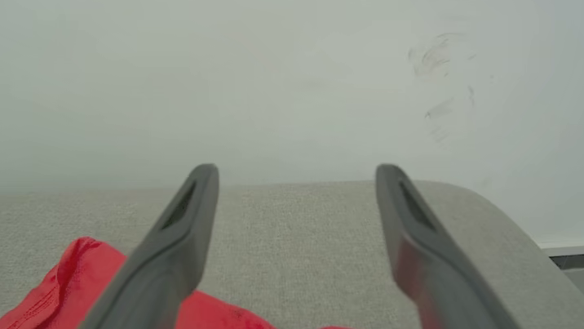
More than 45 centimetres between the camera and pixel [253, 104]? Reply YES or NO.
YES.
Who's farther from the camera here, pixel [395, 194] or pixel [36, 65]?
Pixel [36, 65].
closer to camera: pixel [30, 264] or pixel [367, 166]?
Pixel [30, 264].
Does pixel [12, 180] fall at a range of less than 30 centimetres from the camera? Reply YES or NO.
NO.
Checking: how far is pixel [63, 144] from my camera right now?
61.8 centimetres.
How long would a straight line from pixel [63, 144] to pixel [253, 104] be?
30.4 centimetres.
